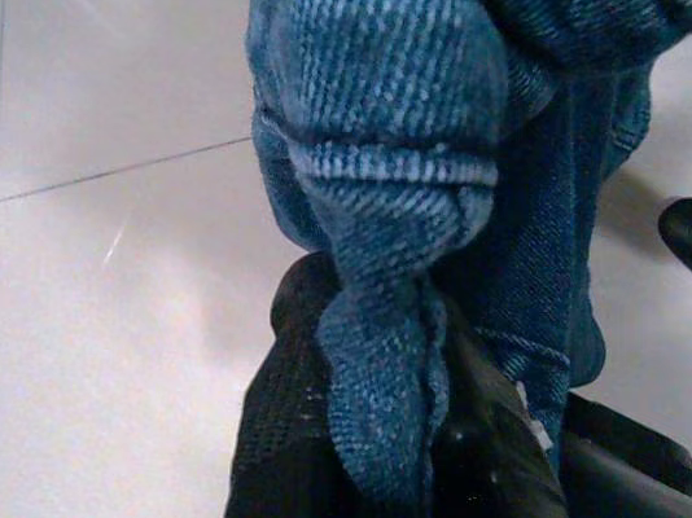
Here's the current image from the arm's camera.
Prompt: So how far away from us is pixel (170,168) in this picture? In m, please. Answer in a sentence.
Response: The camera is 0.748 metres from pixel (170,168).

Prompt: distance from camera to pixel (29,268)? In m, please. Answer in a sentence.
Response: Pixel (29,268) sits about 0.771 metres away.

Prompt: From where this photo was taken, how far away is pixel (105,294)? In m, please. Tell me briefly.
Response: About 0.735 metres.

Prompt: From this vantage point, how far off is pixel (195,326)? In m, please. Answer in a sentence.
Response: It's 0.700 metres away.

Prompt: Estimate the real-world distance between pixel (182,288) and pixel (195,326). In m, please. Tell me briefly.
Response: Somewhere around 0.057 metres.

Prompt: Find the depth of pixel (485,319). In m, please. Tell me briefly.
Response: 0.104 metres from the camera.

Prompt: Does the camera see pixel (526,382) at a greater distance than pixel (182,288)?
Response: No.

